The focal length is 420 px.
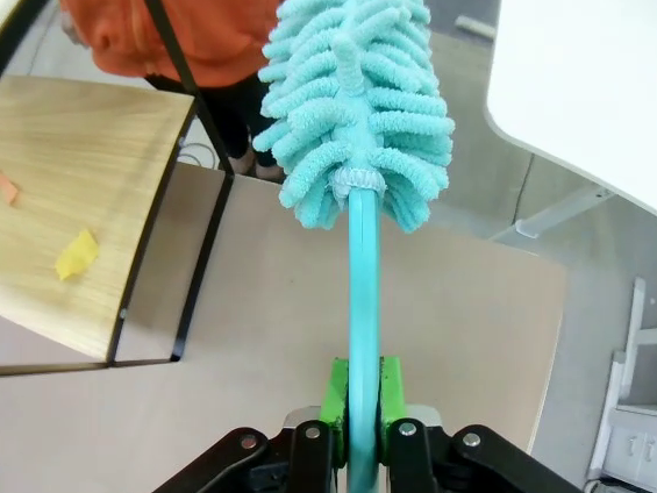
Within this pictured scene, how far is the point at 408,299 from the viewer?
0.425m

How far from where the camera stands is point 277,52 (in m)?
0.145

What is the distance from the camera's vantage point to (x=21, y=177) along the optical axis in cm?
26.9

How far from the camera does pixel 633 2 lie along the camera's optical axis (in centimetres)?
57.6

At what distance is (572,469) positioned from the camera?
1210mm

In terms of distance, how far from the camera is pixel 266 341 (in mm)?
409

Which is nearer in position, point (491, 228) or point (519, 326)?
point (519, 326)

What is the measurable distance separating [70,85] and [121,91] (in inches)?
2.21

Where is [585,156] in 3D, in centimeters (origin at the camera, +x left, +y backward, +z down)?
(-34.2, -47.8, -12.3)

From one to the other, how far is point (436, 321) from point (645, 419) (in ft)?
4.232

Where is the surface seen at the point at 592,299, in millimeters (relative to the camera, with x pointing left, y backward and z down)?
(-997, -1355, 194)

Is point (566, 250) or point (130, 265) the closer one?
point (130, 265)

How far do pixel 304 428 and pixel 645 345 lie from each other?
1.837 meters

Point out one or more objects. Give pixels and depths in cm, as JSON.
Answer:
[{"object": "duster", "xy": [357, 100], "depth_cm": 12.7}]

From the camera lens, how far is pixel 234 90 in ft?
2.029

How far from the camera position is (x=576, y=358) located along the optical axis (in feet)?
4.276

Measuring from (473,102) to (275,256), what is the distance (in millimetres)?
1356

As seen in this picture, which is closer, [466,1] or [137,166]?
[137,166]
